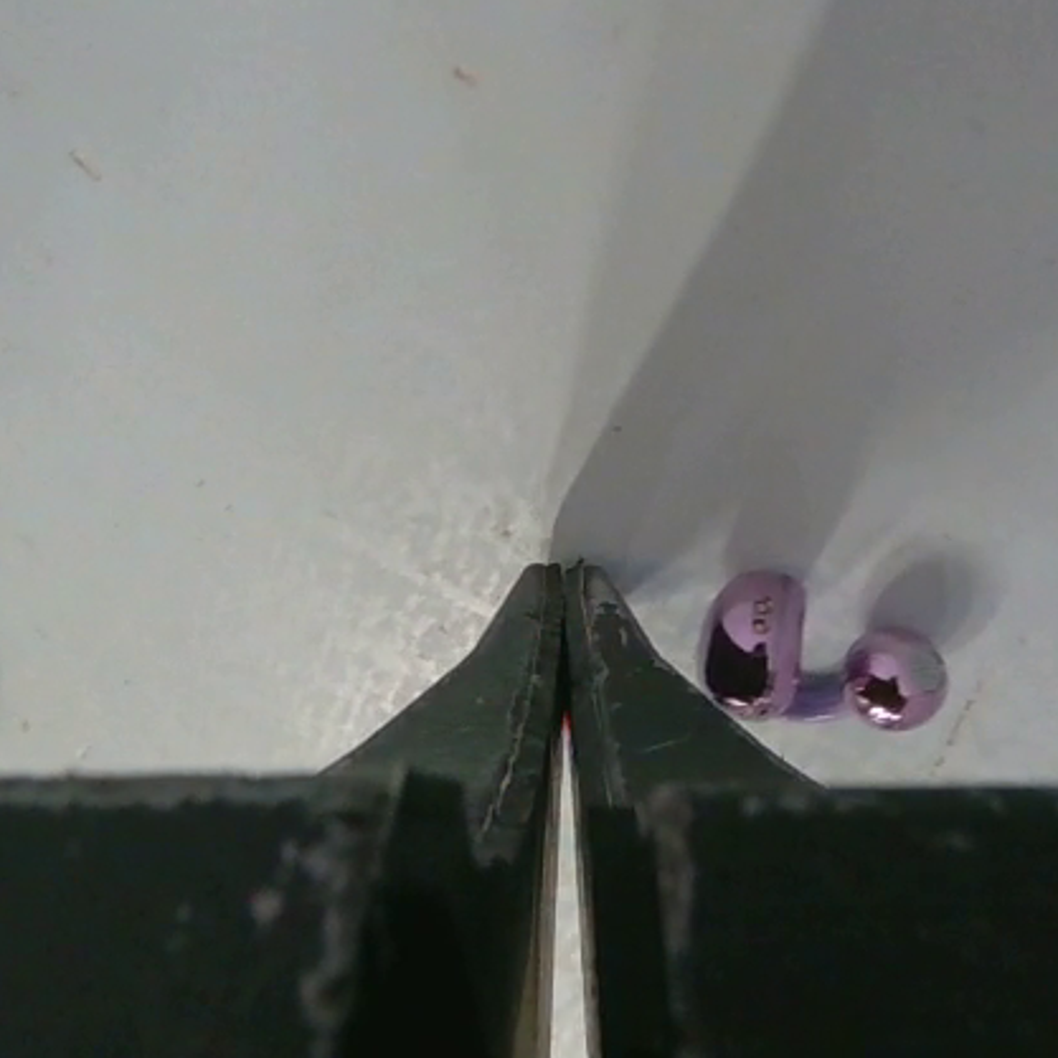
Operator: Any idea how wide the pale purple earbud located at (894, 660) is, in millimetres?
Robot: Around 12 millimetres
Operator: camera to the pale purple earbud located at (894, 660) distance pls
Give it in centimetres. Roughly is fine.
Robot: Around 13 centimetres
